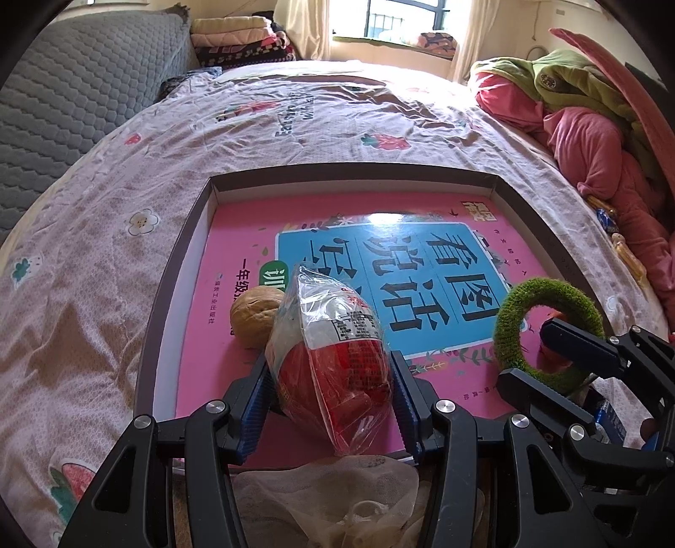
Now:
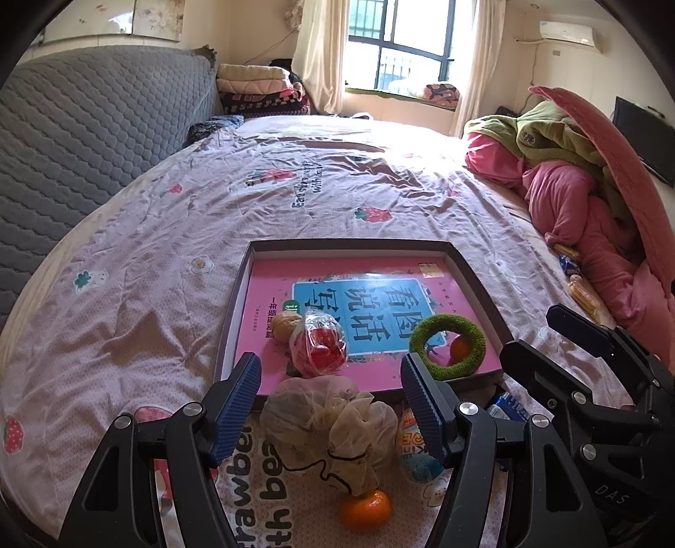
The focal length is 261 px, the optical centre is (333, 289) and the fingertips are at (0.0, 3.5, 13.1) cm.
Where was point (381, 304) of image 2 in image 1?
[425, 262]
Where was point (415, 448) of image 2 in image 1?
out of view
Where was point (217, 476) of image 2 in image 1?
out of view
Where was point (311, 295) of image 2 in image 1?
[308, 251]
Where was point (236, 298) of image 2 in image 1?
[180, 265]
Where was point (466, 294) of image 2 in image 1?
[532, 248]
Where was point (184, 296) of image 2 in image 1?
[115, 272]
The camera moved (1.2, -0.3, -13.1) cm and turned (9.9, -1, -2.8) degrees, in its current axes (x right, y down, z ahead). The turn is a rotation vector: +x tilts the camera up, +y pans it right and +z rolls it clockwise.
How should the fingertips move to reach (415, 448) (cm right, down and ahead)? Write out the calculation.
In image 1: out of view, so can't triangulate
Depth by eye ≈ 15.3 cm
Right of the camera ≈ 5.8 cm
Down from the camera ≈ 11.3 cm
Offset = (right, down, depth) - fingertips = (5.8, 11.3, 15.3) - (0.0, 3.5, 13.1) = (5.8, 7.8, 2.2) cm
Between the fingers? no
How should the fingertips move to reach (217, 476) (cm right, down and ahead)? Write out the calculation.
In image 1: out of view, so can't triangulate
Depth by eye ≈ 15.7 cm
Right of the camera ≈ -9.6 cm
Down from the camera ≈ 15.4 cm
Offset = (right, down, depth) - fingertips = (-9.6, 15.4, 15.7) - (0.0, 3.5, 13.1) = (-9.6, 11.9, 2.6) cm
Between the fingers? no
